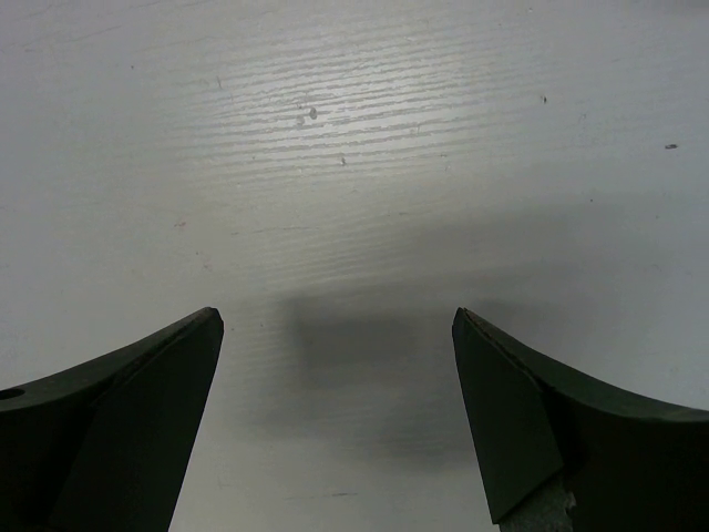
Relative to the camera, the spot at [538, 361] sits at a depth of 0.098 m.
Ranking the spot at [57, 318] and the spot at [511, 131] by depth, the farther comes out as the spot at [57, 318].
The estimated distance from the spot at [511, 131] to the spot at [45, 267] is 0.217 m.
